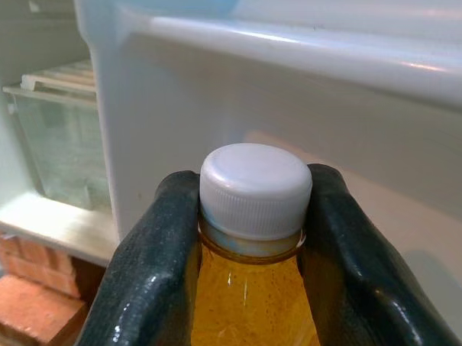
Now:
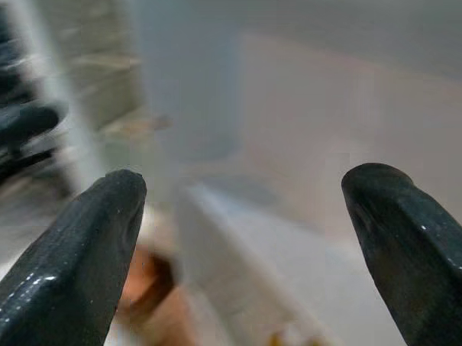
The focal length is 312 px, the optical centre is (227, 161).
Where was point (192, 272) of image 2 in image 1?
hidden
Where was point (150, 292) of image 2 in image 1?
[75, 319]
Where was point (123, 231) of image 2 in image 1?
on the gripper
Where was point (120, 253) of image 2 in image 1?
on the gripper
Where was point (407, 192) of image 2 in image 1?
on the gripper
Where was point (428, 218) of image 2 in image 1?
on the gripper
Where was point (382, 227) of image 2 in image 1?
on the gripper
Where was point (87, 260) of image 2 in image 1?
on the gripper
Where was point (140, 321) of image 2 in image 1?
out of view
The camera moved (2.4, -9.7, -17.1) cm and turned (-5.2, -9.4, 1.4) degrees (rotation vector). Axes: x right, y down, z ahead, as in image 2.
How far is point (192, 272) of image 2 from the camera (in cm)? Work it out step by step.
Same point in image 1: hidden, so can't triangulate
Estimated depth ≈ 43.0 cm
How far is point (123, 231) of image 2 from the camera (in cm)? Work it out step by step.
Same point in image 1: it moves with the camera, so can't triangulate
Estimated depth ≈ 7.8 cm
